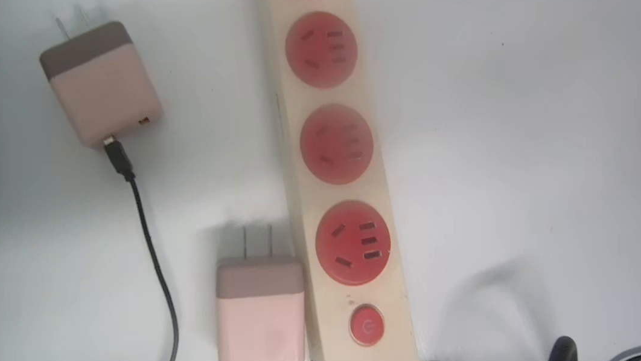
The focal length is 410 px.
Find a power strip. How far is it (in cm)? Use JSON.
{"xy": [364, 354], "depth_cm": 19.0}
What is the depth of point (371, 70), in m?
0.239
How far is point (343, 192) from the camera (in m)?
0.198
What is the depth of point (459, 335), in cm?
22.7
